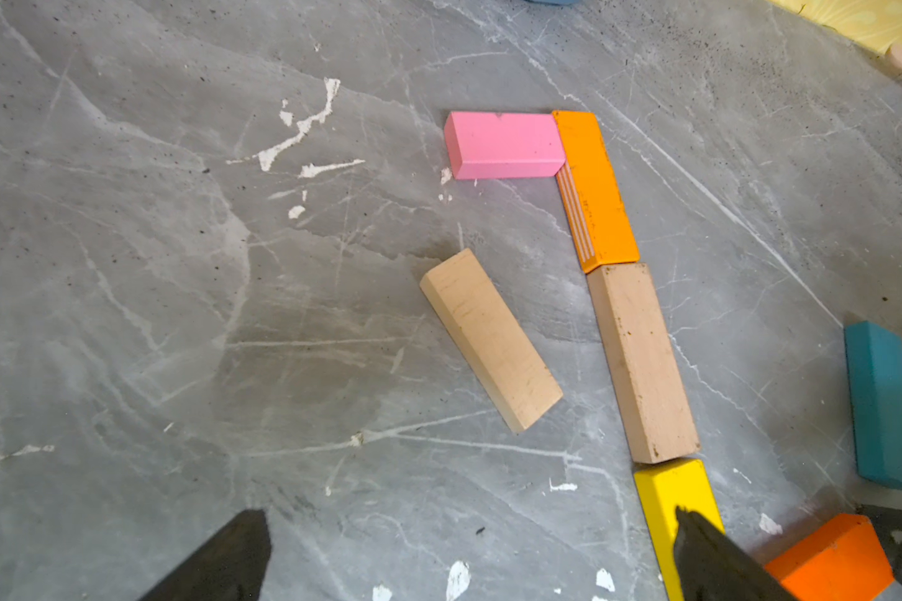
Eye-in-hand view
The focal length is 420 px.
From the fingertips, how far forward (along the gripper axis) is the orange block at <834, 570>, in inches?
The orange block at <834, 570>: 2.3in.
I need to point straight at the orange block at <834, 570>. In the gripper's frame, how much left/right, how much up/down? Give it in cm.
You'd move 17.7cm to the right and 11.0cm down.
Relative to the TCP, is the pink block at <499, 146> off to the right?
yes
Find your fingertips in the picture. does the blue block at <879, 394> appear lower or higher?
In the picture, the blue block at <879, 394> appears higher than the fingertips.
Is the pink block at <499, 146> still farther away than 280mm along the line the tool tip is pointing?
no
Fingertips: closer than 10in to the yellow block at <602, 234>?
yes
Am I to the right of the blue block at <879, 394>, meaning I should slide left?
no
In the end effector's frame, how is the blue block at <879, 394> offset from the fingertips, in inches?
The gripper should go 9.6in to the right, 2.8in down and 5.2in forward.
